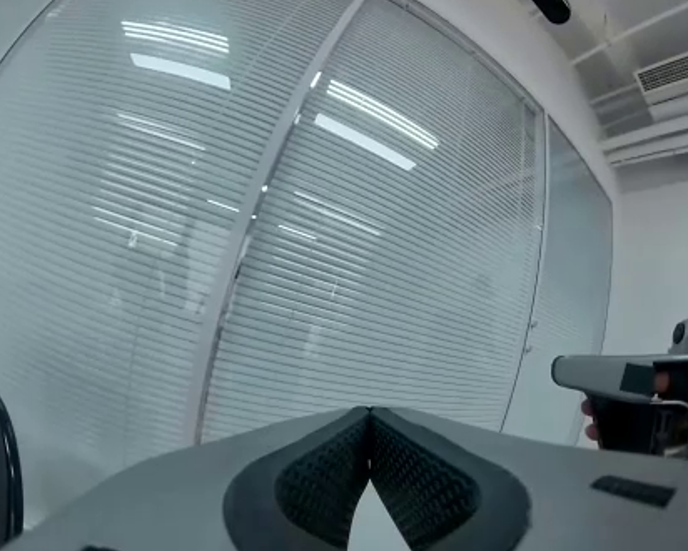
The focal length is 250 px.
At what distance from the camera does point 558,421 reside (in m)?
1.037

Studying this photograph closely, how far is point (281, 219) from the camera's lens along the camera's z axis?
0.610 m

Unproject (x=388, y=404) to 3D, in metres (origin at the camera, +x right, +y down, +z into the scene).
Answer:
(0.127, 0.386, 0.688)

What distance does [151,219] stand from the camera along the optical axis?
1.662 ft

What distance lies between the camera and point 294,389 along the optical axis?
61.1cm

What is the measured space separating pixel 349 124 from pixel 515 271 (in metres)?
0.813

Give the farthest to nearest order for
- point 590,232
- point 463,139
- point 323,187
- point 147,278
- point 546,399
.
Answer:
point 590,232 > point 546,399 > point 463,139 > point 323,187 > point 147,278

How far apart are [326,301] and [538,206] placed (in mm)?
1058

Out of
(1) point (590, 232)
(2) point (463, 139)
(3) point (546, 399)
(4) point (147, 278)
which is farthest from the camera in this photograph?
(1) point (590, 232)

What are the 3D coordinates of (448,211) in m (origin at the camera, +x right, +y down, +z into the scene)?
(0.340, -0.215, 0.774)

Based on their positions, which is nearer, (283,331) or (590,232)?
(283,331)

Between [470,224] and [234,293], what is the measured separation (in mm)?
761

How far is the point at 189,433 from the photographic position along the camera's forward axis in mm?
512

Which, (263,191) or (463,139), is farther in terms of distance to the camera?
(463,139)

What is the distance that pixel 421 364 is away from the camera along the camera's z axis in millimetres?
727

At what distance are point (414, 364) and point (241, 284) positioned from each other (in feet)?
1.771

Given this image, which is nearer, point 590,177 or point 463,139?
point 463,139

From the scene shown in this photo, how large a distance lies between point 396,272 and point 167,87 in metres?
0.806

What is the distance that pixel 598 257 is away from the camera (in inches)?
47.50

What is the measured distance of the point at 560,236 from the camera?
1.009 m

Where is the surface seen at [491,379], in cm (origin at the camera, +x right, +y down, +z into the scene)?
(55.9, 40.0, 82.1)

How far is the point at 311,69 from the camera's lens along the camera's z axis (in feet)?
2.055

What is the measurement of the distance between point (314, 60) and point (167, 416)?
1042 mm
